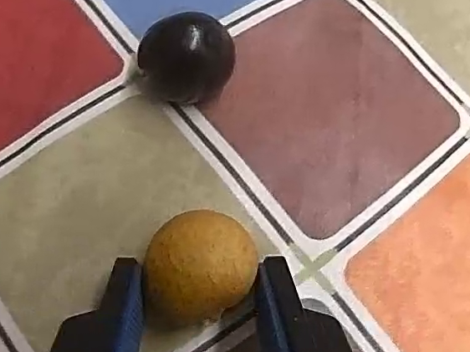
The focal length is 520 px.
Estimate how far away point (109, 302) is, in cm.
10.2
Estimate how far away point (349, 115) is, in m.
0.15
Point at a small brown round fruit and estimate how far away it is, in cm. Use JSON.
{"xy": [202, 254], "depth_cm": 11.0}
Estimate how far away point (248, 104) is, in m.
0.15
